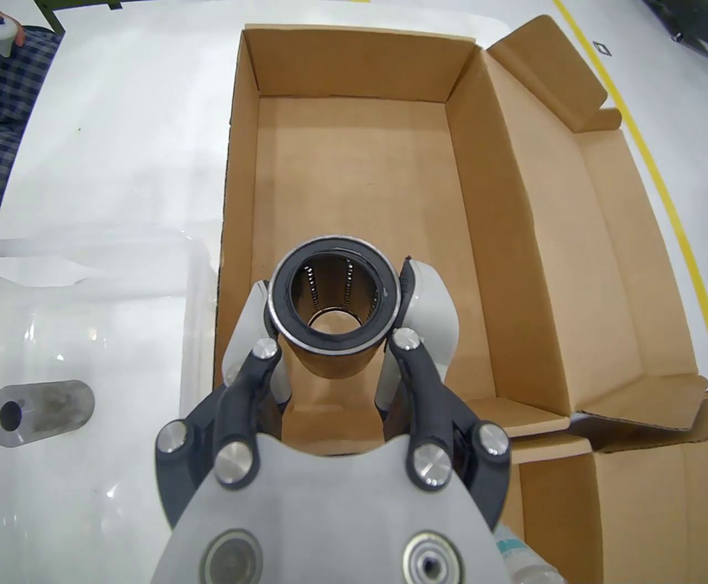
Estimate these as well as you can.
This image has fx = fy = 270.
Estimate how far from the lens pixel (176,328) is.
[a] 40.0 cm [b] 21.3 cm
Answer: [b] 21.3 cm
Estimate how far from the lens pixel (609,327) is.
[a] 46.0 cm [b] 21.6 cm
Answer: [b] 21.6 cm
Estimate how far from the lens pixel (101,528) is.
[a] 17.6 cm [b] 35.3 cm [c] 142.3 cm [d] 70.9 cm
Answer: [a] 17.6 cm
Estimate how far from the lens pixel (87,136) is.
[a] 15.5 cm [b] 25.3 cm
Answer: [b] 25.3 cm
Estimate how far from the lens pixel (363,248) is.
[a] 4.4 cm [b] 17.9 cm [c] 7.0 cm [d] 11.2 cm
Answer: [d] 11.2 cm
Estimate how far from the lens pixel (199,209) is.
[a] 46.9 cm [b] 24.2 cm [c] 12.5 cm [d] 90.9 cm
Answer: [b] 24.2 cm
